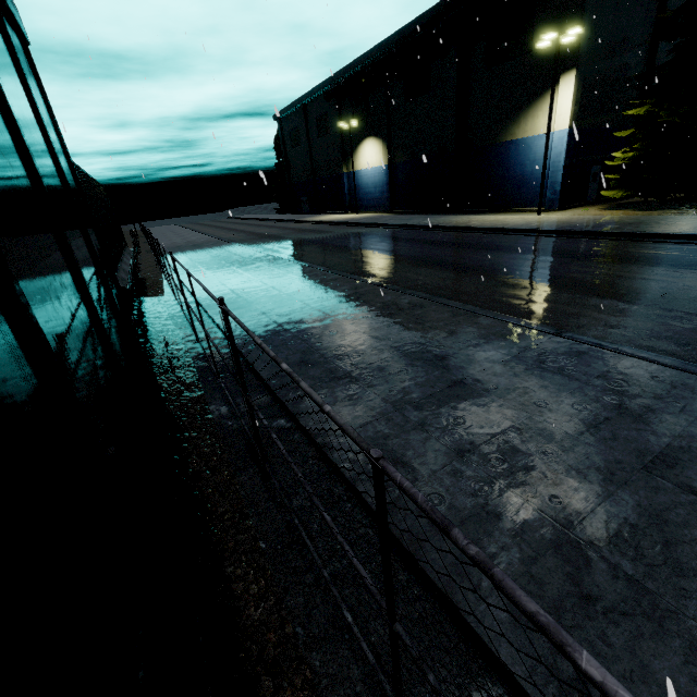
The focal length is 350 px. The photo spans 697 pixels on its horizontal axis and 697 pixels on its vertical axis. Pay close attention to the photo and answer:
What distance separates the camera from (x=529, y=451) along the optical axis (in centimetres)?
397

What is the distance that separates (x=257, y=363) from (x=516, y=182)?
96.4ft

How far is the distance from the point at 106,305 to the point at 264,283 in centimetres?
1053

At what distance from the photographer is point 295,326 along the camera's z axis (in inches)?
340

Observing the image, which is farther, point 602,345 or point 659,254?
point 659,254

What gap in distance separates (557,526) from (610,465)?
43.7 inches

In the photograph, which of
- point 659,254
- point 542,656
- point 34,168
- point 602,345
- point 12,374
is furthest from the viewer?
point 659,254

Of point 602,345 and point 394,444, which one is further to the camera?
point 602,345

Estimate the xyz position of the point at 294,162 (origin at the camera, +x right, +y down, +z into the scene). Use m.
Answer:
(-9.32, -32.12, 60.28)

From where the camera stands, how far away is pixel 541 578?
2729mm

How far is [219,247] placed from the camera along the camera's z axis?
25922 millimetres

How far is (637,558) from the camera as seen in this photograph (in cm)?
279

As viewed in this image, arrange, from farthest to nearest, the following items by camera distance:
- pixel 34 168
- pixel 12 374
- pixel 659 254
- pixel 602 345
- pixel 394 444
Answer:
pixel 659 254 → pixel 602 345 → pixel 394 444 → pixel 34 168 → pixel 12 374

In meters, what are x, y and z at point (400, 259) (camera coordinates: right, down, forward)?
(2.39, -4.09, 16.08)

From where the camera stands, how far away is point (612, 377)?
16.9 feet

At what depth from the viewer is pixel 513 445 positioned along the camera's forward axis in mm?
4074

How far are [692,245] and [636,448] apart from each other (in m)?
13.8

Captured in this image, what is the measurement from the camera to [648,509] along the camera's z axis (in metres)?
3.17

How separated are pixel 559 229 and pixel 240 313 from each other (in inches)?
635

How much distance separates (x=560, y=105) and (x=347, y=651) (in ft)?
103

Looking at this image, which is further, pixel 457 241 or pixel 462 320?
pixel 457 241

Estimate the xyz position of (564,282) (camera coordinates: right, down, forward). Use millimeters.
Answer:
(6421, -1957, 10352)

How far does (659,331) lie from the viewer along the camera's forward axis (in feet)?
22.5
